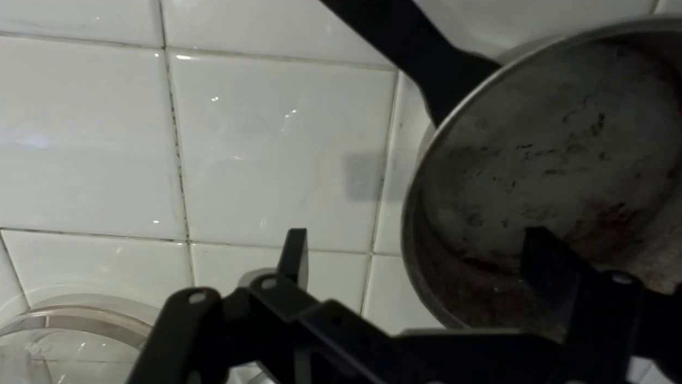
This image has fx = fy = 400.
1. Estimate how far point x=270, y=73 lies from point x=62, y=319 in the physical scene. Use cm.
Around 19.7 cm
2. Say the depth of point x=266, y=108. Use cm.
Around 20.5 cm
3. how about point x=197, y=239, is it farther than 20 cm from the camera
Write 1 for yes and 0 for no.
1
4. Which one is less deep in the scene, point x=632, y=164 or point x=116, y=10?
Point x=116, y=10
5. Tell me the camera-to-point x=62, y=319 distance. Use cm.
Around 24.4 cm
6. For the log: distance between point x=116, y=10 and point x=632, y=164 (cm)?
Around 26.4 cm
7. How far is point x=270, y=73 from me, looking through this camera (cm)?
Around 19.6 cm
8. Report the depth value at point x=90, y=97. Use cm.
Around 20.1 cm
